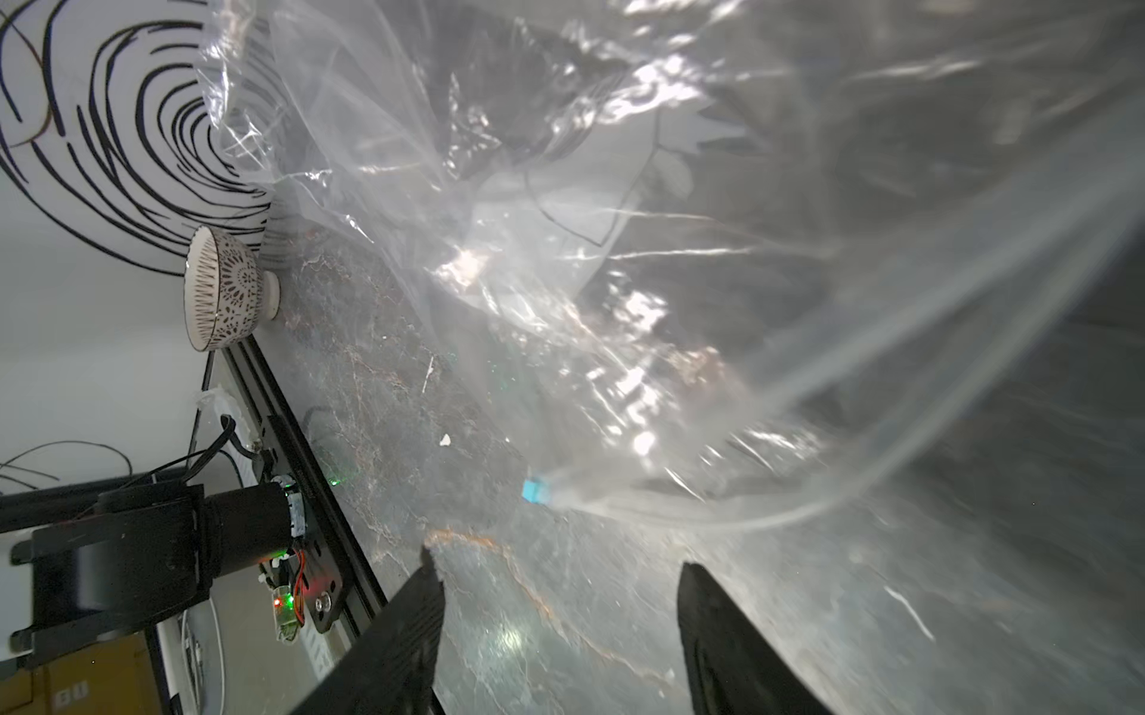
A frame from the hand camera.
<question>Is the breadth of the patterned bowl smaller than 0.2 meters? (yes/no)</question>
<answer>Yes.</answer>
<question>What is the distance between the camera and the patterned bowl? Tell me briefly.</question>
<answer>Looking through the camera, the patterned bowl is about 0.364 meters away.</answer>
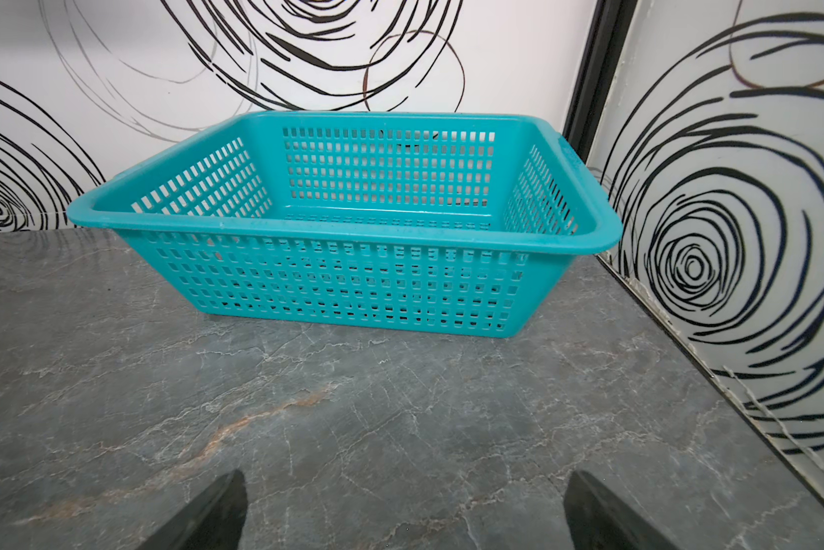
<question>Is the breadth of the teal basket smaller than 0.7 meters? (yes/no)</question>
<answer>Yes.</answer>
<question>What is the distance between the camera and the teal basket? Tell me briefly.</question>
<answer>Looking through the camera, the teal basket is about 0.375 meters away.</answer>
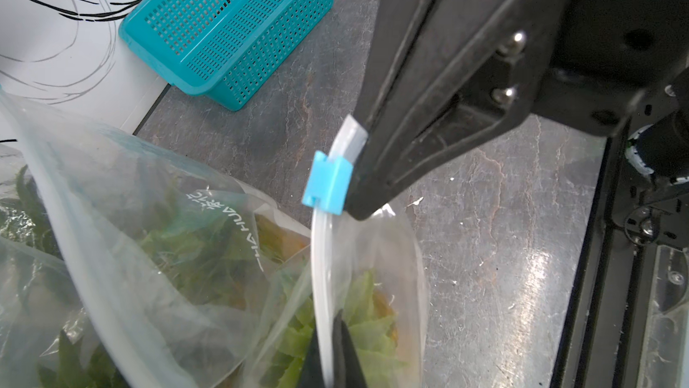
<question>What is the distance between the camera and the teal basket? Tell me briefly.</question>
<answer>Looking through the camera, the teal basket is about 0.589 meters away.</answer>
